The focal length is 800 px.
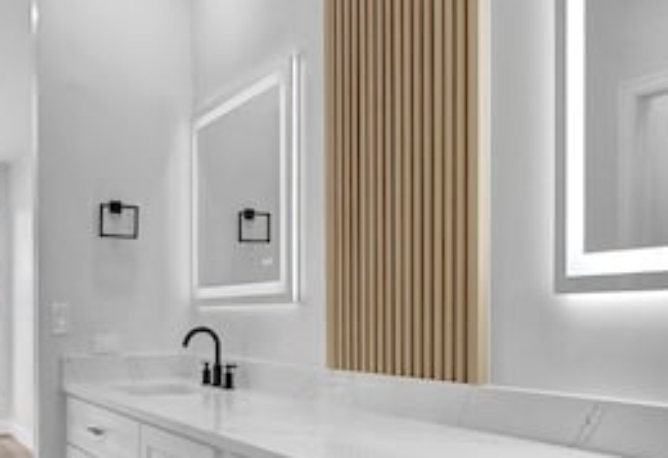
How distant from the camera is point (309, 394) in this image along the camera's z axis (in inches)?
97.7

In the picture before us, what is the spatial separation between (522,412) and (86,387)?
5.68ft

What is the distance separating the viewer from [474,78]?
1.97 m

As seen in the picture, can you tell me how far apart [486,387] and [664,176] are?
23.6 inches

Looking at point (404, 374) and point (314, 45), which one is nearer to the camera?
point (404, 374)

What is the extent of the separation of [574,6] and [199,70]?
80.5 inches

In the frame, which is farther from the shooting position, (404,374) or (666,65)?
(404,374)

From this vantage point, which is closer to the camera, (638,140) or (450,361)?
(638,140)

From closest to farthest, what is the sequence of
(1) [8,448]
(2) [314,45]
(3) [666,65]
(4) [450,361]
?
(3) [666,65] < (4) [450,361] < (2) [314,45] < (1) [8,448]

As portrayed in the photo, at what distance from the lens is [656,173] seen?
1561mm

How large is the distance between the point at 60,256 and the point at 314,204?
45.2 inches

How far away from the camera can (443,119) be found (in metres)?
2.05

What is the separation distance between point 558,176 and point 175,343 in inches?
81.3

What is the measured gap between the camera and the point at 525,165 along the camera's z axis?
1844mm

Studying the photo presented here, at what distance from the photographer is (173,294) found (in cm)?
337

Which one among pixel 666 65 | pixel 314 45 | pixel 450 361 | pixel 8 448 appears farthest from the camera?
pixel 8 448

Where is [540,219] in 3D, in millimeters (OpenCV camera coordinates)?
(448, -10, 1795)

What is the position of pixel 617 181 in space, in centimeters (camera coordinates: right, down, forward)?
(55, -8, 163)

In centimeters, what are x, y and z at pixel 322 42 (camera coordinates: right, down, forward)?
(-4, -57, 262)

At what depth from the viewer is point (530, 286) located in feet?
5.91

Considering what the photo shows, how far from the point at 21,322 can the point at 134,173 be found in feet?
15.4

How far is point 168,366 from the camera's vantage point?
3.24 m

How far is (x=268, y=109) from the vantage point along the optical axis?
2.90 metres
